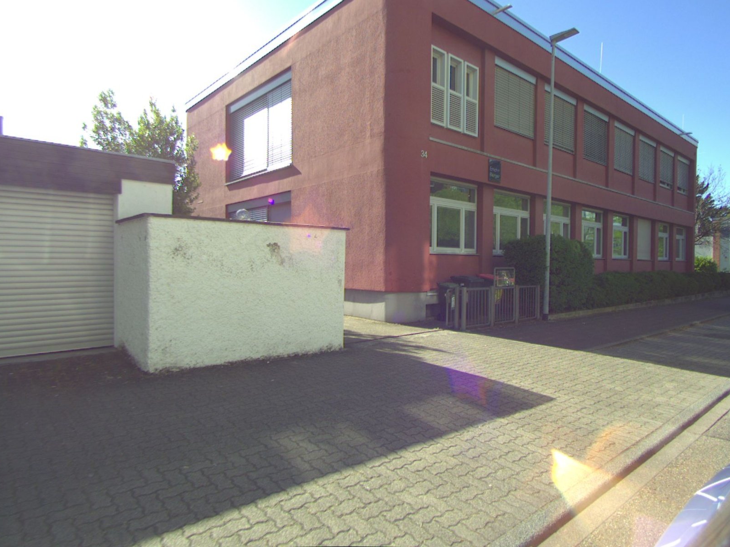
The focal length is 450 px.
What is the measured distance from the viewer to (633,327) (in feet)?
36.0

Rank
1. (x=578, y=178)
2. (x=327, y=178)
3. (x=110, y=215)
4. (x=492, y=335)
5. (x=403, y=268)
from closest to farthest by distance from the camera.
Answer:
(x=110, y=215) → (x=492, y=335) → (x=403, y=268) → (x=327, y=178) → (x=578, y=178)

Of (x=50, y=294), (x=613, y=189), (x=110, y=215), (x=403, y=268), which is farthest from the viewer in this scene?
(x=613, y=189)

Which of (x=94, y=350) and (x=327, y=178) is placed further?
(x=327, y=178)

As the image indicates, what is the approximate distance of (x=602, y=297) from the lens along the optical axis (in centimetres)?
1429

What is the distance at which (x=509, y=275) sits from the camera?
13.0 meters

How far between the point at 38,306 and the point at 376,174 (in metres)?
7.44

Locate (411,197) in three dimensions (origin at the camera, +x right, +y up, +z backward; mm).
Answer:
(1103, 1739, -10711)

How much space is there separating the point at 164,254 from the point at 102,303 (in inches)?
76.3

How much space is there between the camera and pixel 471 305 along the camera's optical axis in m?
10.4

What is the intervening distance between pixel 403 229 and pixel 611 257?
1245cm

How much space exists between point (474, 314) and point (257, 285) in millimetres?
5565

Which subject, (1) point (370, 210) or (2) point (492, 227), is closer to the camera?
(1) point (370, 210)

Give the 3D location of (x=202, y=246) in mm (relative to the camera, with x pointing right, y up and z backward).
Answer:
(-2099, 339, -5775)

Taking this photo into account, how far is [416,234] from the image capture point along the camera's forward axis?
10.8m

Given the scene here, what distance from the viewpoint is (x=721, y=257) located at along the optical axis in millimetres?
43928

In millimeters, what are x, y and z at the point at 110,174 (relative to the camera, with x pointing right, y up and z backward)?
(-3647, 1367, -6347)

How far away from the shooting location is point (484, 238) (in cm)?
1301

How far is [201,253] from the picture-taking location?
228 inches

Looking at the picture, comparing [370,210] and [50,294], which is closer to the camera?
[50,294]

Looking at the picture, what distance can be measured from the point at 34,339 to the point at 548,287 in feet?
35.9

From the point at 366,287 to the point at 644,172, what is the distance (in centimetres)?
1725

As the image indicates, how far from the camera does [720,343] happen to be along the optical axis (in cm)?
944
